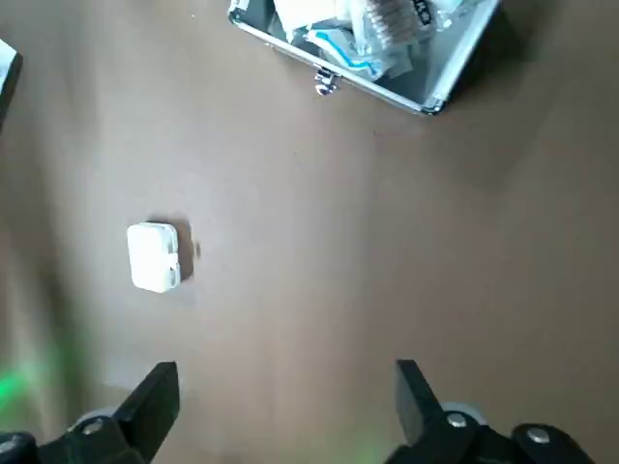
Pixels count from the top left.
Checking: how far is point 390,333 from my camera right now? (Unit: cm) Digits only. 58.0
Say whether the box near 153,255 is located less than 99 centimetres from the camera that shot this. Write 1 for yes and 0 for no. 1
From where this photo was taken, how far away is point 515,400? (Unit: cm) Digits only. 55.9
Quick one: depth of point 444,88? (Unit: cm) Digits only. 37.3
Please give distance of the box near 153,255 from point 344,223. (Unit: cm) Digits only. 30.7
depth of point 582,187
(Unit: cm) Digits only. 46.5
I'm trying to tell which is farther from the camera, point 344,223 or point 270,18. point 344,223
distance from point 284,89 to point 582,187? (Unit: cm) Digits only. 40.8
